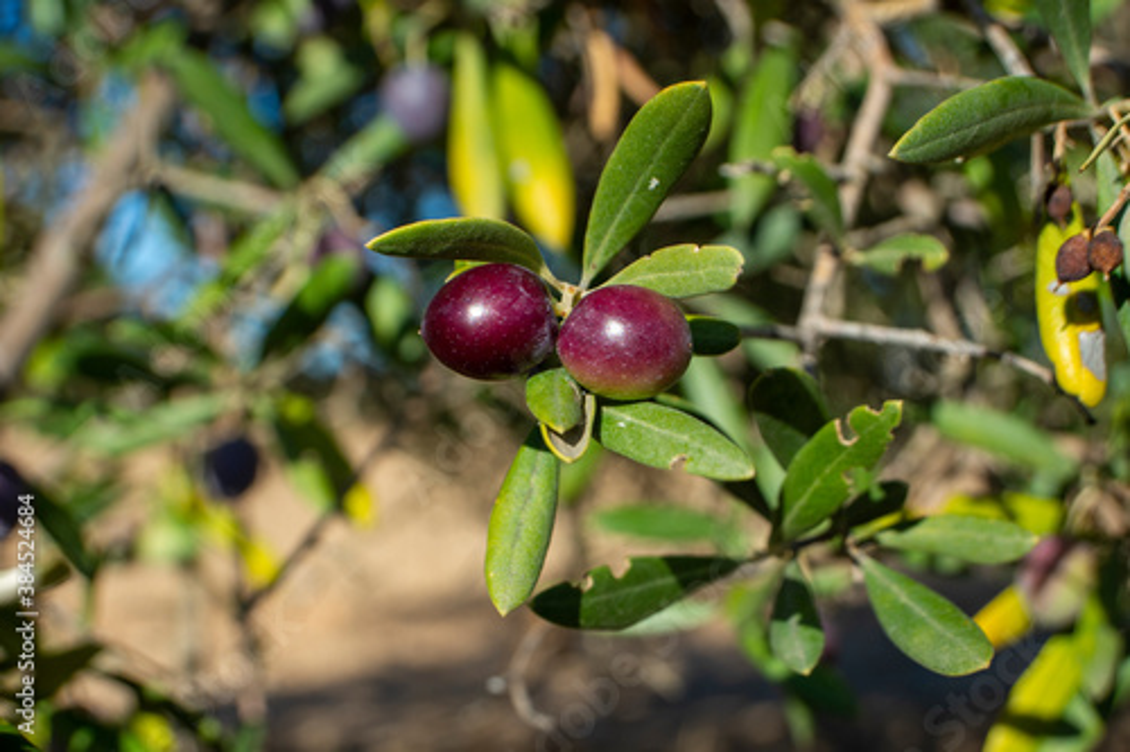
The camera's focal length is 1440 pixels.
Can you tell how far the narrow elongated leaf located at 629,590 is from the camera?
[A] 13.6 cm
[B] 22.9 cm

B

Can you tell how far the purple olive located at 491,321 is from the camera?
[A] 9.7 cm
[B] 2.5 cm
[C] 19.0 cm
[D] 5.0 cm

C

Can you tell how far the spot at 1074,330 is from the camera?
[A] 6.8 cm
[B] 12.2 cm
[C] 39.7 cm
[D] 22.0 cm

D

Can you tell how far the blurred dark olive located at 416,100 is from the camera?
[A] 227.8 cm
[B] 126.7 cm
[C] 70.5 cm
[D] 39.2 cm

D

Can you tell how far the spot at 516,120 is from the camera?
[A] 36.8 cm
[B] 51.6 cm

A

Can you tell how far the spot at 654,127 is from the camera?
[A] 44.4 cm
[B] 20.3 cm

B

